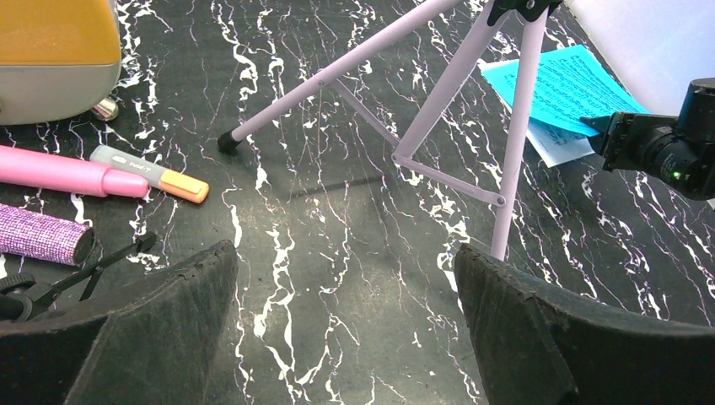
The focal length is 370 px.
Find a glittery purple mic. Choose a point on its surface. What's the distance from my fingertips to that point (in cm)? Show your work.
Where the fingertips would meet: pixel (345, 249), depth ≈ 14.9 cm
Glittery purple mic: pixel (40, 236), depth ≈ 29.9 cm
Forward = object depth − fingertip depth = 29.9 − 14.9 = 15.0 cm
Right of the fingertips ≈ -25.5 cm
Down from the fingertips ≈ 0.8 cm
Distance = √(forward² + right² + down²) = √(15.0² + (-25.5)² + 0.8²) = 29.6 cm
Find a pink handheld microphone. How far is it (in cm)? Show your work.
Location: (33, 169)
Edge pixels: (70, 191), (76, 159)
Size in pixels = √((76 − 70)² + (191 − 159)²) = 33 px
True size ≈ 3.1 cm
Distance from the camera = focal length × true size ÷ size in pixels = 370 × 3.1 ÷ 33 = 34.8 cm
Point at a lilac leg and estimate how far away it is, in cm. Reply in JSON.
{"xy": [532, 38], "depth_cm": 24.3}
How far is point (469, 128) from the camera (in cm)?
53.8
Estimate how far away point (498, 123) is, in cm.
55.9
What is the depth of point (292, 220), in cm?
40.1
